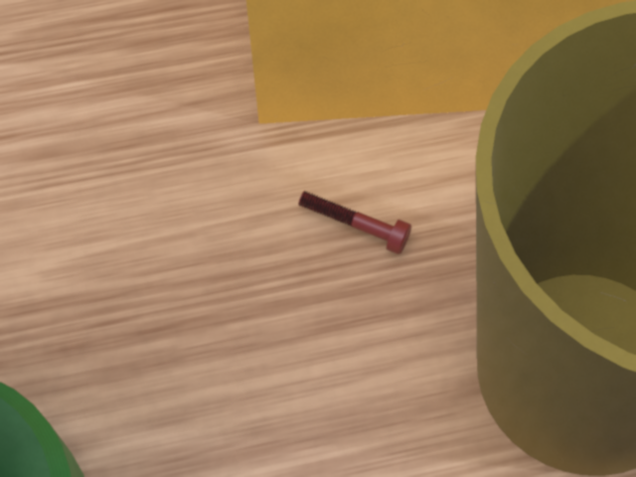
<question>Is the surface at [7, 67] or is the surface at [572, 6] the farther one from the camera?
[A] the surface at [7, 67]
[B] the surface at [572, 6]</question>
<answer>A</answer>
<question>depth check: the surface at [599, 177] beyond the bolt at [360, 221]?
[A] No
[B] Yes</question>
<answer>A</answer>
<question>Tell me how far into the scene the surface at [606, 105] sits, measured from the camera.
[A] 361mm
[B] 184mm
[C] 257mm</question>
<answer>C</answer>
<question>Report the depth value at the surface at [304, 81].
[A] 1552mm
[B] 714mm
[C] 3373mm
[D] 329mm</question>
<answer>D</answer>
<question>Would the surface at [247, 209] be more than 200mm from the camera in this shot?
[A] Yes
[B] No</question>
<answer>A</answer>
